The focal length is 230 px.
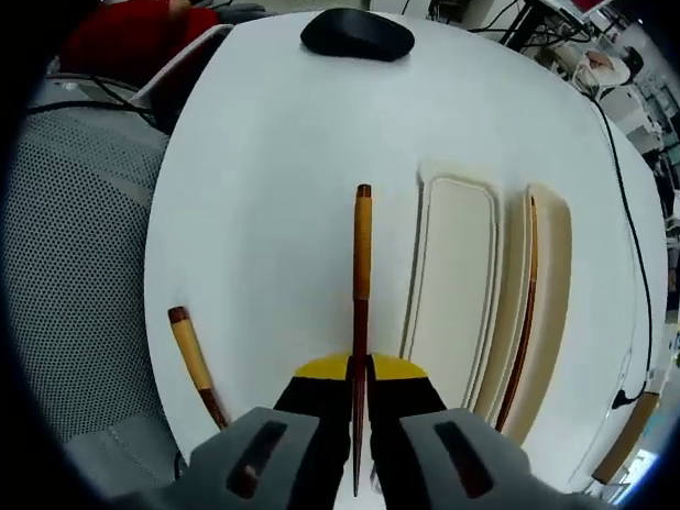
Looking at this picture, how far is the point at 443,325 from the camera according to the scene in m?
0.12

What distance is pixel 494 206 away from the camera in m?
0.13

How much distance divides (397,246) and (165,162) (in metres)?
0.19

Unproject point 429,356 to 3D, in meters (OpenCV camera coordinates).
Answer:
(0.052, 0.061, 0.121)

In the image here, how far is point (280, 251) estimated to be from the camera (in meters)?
0.13

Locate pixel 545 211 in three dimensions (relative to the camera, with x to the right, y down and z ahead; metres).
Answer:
(0.146, -0.031, 0.116)

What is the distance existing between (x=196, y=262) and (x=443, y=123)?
0.20m

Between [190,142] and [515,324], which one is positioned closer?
[515,324]

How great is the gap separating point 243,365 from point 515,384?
0.18m

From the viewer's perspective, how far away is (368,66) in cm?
14.4

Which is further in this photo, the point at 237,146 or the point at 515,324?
the point at 237,146

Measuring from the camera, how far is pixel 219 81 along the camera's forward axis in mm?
147

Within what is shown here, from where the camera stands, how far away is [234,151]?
5.40 inches

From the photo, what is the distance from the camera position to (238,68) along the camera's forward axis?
0.15m

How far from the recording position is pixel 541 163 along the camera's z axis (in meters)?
0.13

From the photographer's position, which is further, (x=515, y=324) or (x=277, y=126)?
(x=277, y=126)

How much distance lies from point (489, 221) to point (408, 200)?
0.06 meters
